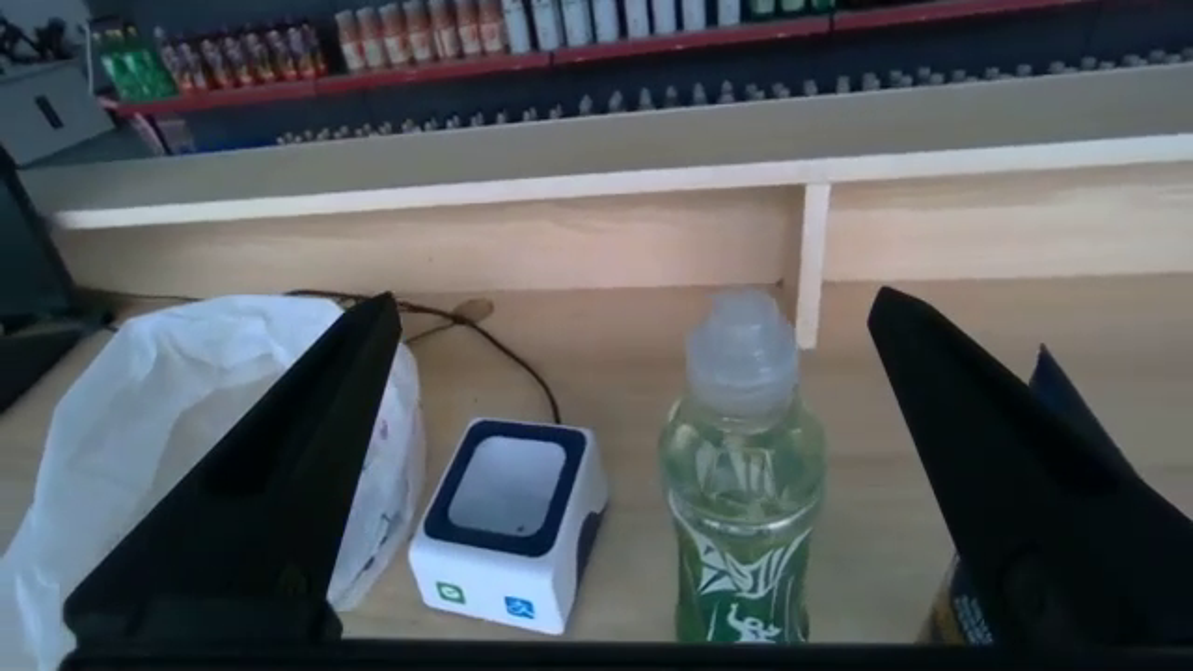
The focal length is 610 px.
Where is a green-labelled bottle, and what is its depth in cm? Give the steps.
Location: (740, 489)
Edges: (662, 466), (824, 466)
Span in the image = 824 - 662 = 162 px
Physical span ≈ 6.2 cm
Depth = focal length * physical span / span in the image = 610 * 6.2 / 162 = 23.3 cm
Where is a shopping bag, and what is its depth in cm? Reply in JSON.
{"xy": [168, 438], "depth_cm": 53.9}
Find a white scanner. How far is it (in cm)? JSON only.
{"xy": [507, 513], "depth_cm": 36.7}
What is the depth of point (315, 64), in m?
1.89
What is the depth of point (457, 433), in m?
0.52
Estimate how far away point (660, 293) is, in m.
0.63
